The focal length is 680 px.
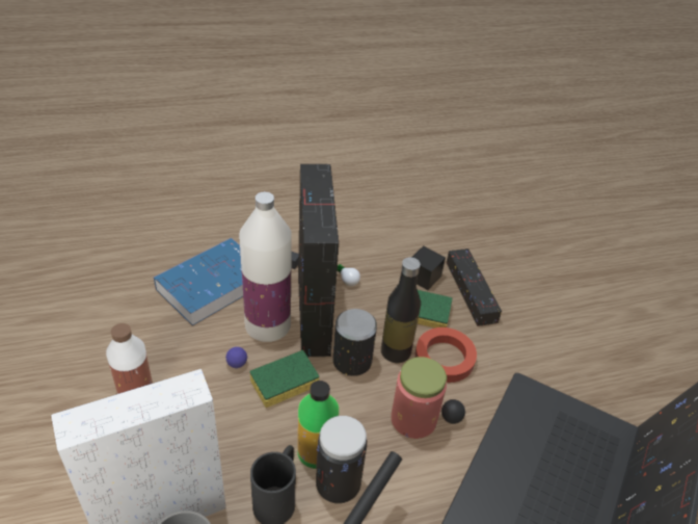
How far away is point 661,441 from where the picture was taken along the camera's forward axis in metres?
1.064

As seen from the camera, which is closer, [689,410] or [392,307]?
[689,410]

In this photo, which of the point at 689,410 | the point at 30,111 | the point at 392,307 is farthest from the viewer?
the point at 30,111

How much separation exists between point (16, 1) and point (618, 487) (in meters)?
2.283

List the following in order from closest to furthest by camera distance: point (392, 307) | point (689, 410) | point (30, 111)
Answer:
point (689, 410) → point (392, 307) → point (30, 111)

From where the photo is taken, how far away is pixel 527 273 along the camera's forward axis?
148.2cm

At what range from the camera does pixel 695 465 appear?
91.4 cm

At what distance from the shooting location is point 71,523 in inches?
40.40

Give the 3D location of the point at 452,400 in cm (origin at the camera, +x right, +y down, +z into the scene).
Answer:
(18.0, 24.1, 117.6)

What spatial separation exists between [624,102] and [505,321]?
108.1cm

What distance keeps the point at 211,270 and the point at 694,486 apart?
0.929m

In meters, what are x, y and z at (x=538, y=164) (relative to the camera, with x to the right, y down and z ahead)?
(0.507, -0.259, 1.796)

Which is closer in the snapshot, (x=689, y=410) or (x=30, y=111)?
(x=689, y=410)

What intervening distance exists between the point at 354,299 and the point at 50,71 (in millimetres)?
1204

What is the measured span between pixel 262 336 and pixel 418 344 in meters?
0.294

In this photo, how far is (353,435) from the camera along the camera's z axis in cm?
99.7

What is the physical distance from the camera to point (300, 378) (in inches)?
47.41

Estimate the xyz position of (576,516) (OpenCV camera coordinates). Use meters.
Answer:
(0.361, 0.402, 1.061)

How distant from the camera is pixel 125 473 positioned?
34.79 inches

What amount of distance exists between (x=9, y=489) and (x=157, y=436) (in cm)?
36.4

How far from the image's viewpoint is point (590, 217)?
64.69 inches

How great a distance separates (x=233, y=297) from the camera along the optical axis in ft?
4.466
